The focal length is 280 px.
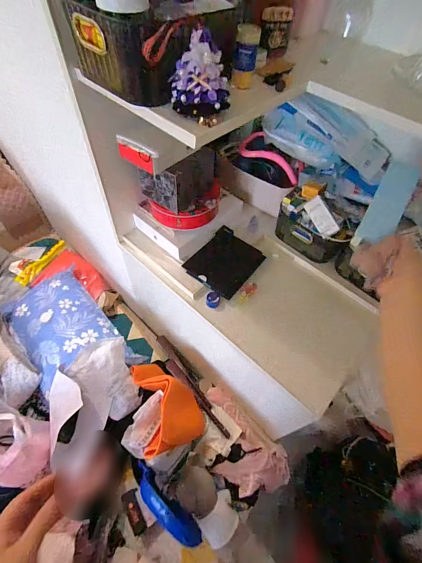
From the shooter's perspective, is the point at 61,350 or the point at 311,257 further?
the point at 61,350

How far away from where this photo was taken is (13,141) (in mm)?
1281

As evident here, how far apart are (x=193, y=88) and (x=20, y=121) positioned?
134.0 centimetres

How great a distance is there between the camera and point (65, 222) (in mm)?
1388

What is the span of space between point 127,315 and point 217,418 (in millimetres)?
562

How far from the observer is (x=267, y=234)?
859mm

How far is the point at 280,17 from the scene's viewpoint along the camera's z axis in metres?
0.518

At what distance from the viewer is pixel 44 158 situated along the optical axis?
4.568 ft

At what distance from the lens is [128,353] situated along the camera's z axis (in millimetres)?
1009

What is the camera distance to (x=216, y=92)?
1.240ft

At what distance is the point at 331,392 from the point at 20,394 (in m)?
0.926

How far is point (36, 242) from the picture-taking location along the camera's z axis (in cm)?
135.5

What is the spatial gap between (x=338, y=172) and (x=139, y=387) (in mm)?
864

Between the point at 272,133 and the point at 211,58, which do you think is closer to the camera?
the point at 211,58

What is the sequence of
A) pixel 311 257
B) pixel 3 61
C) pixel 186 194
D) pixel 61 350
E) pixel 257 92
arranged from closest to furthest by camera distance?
1. pixel 257 92
2. pixel 186 194
3. pixel 311 257
4. pixel 61 350
5. pixel 3 61

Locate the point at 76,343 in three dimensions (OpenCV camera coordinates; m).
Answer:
(-0.452, 0.210, 0.952)

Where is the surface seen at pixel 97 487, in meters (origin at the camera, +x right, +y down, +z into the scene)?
(-0.325, 0.590, 0.812)

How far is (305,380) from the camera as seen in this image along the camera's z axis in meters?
0.648

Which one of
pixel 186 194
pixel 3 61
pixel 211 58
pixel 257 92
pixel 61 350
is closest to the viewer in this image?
pixel 211 58

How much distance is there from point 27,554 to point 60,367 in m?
0.576

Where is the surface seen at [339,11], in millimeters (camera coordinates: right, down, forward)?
(287, -605, 634)

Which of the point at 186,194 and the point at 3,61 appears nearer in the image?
the point at 186,194

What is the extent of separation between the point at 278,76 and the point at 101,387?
0.899 metres
